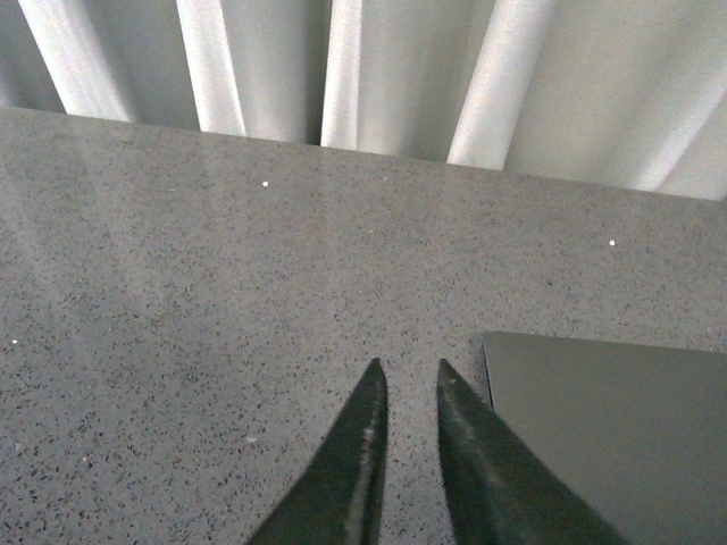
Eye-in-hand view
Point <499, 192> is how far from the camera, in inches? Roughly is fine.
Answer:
17 in.
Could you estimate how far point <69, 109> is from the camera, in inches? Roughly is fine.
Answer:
About 18 in from the camera.
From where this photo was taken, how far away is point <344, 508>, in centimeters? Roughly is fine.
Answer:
It's roughly 6 cm from the lens.
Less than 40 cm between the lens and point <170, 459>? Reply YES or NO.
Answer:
YES
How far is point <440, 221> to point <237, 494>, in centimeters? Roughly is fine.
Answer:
My estimate is 26 cm.
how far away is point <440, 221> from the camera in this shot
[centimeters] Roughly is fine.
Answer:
Maybe 39 cm.
